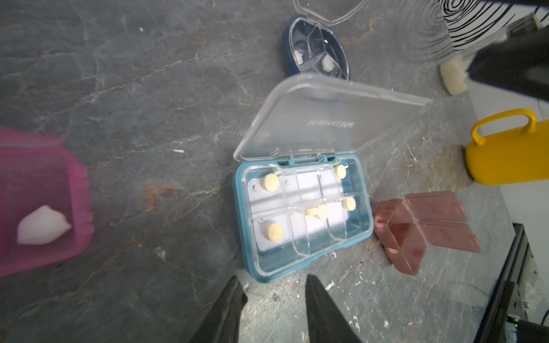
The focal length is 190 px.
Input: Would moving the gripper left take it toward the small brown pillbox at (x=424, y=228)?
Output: no
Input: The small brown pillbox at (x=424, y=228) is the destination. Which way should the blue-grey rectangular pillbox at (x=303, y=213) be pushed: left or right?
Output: right
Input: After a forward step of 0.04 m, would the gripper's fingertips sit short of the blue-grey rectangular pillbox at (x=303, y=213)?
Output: yes
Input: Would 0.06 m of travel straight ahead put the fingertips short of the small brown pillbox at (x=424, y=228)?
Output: yes
